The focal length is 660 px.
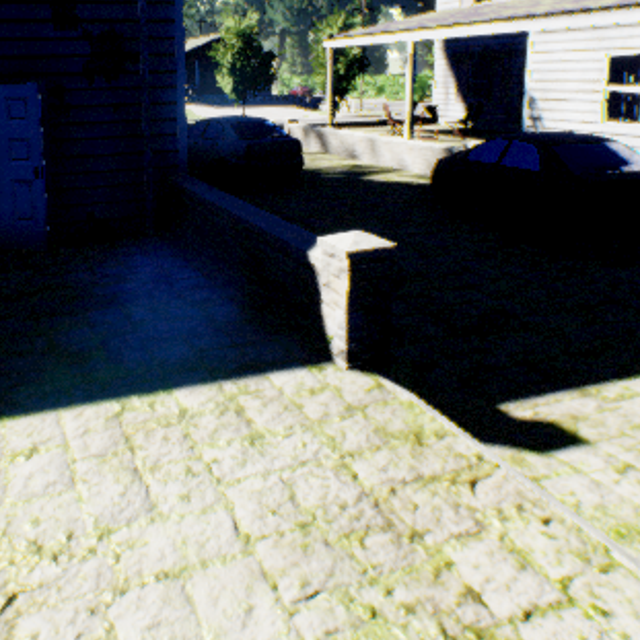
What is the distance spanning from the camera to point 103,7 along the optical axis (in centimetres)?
801

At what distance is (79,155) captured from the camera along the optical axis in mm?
8547

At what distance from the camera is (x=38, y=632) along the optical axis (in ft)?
9.52

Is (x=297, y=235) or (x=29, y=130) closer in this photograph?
(x=297, y=235)

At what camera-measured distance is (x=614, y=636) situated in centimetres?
327

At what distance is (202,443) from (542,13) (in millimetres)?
14878

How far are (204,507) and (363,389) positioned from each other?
68.5 inches

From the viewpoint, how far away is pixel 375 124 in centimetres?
2615

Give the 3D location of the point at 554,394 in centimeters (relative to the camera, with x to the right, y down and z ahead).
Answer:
(191, 54, 633)

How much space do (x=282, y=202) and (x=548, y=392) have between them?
8754 mm

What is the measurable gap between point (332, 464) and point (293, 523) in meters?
0.60

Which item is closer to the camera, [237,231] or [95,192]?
[237,231]

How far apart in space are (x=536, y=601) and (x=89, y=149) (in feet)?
24.6

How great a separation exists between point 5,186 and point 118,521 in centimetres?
600

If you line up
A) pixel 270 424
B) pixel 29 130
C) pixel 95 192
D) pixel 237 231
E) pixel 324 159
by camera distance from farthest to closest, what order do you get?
1. pixel 324 159
2. pixel 95 192
3. pixel 29 130
4. pixel 237 231
5. pixel 270 424

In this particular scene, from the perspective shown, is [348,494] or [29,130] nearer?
[348,494]

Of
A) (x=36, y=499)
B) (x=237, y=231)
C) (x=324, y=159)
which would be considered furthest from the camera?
(x=324, y=159)

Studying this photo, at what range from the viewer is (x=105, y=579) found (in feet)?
10.5

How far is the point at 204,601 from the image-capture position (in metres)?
3.17

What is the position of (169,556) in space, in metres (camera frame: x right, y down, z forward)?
(-0.76, 1.12, 3.39)

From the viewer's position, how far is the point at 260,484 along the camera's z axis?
3.99 metres

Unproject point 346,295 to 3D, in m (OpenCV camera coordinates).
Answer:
(0.17, -0.22, 5.19)

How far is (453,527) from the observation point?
3.81 metres
